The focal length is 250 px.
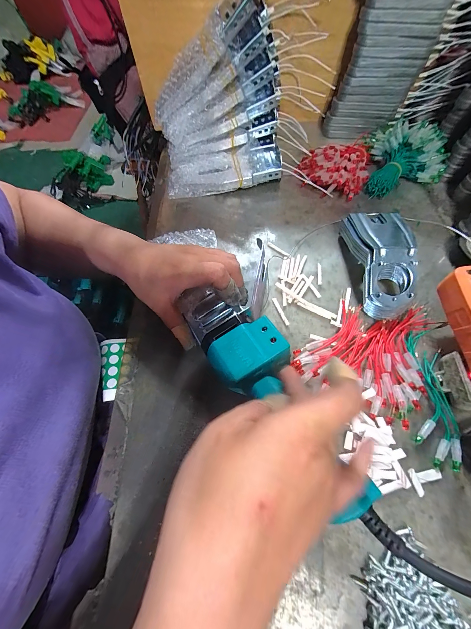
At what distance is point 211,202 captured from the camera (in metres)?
0.410

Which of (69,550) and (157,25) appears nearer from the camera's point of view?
(69,550)

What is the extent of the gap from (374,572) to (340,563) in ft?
0.076

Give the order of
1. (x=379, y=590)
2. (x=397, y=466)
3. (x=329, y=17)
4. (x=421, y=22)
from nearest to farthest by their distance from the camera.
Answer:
(x=379, y=590) < (x=397, y=466) < (x=421, y=22) < (x=329, y=17)

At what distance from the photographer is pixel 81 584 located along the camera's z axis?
0.753ft

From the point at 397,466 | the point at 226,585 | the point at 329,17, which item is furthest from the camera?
the point at 329,17

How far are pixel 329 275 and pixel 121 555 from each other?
35.1cm

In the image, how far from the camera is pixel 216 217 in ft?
1.289

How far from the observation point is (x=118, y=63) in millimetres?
781

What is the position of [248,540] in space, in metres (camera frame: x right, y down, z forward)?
(0.005, 0.090, 0.100)

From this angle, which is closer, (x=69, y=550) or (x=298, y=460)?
(x=298, y=460)

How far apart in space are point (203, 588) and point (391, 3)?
0.612m

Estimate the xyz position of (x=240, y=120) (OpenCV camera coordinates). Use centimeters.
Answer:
(0.8, -30.4, 39.3)

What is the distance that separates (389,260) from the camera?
27.6cm

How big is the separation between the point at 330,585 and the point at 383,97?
2.050ft

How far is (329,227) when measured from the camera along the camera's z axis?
369mm

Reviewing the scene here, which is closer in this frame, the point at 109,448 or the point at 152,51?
the point at 109,448

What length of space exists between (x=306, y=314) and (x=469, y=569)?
0.242 meters

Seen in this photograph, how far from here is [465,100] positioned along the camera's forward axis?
0.369m

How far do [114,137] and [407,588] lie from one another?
8.173ft

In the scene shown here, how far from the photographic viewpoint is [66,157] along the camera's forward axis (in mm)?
1653

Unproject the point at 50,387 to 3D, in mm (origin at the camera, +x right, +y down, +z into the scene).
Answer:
(-143, 56, 193)

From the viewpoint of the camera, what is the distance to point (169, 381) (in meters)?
0.265
